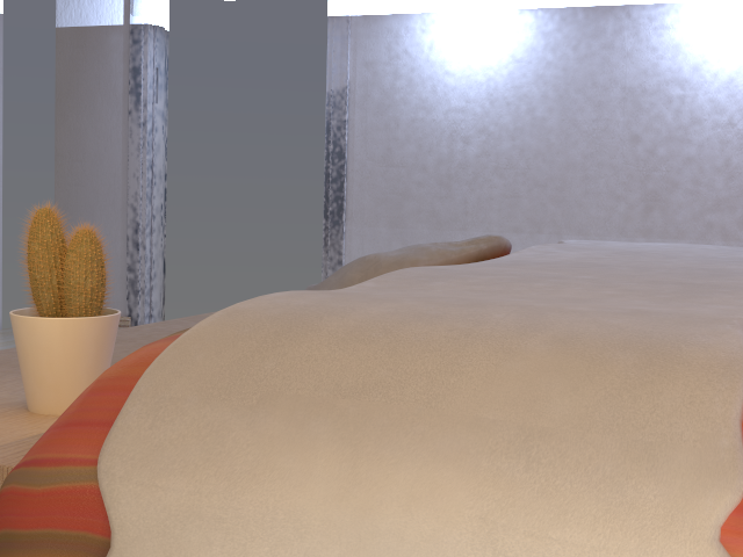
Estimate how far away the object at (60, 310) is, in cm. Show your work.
Edge pixels: (83, 225), (46, 415)
Real size ≈ 26.1 cm
Size in pixels = √((83 − 46)² + (415 − 225)²) = 194 px
Focal length ≈ 1030 px
Distance = focal length × real size / size in pixels = 1030 × 26.1 / 194 = 138.6 cm
